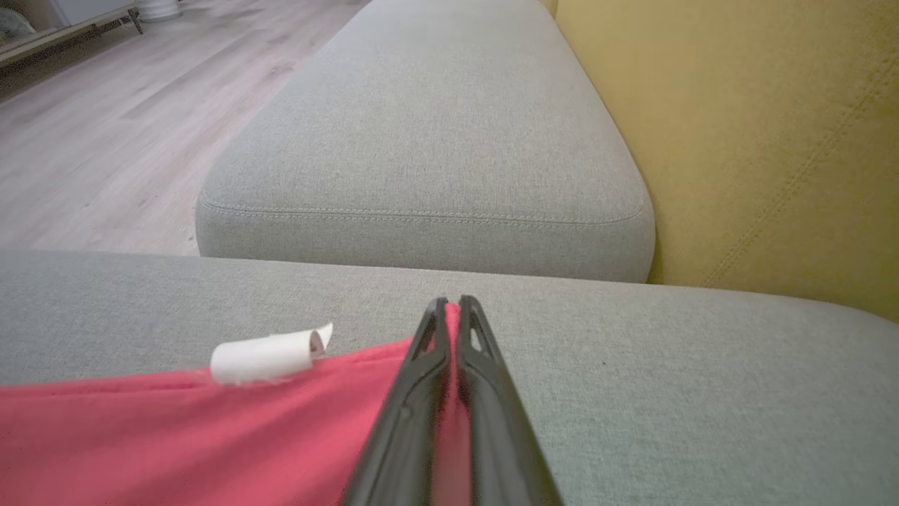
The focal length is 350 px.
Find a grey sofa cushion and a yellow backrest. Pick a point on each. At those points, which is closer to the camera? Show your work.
Grey sofa cushion: at (432, 157), depth ≈ 39.1 cm
Yellow backrest: at (747, 86), depth ≈ 29.7 cm
Comparison: 29.7 < 39.1
Answer: yellow backrest
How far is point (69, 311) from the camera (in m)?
0.230
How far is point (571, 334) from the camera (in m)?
0.224
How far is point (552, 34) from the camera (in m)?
0.736
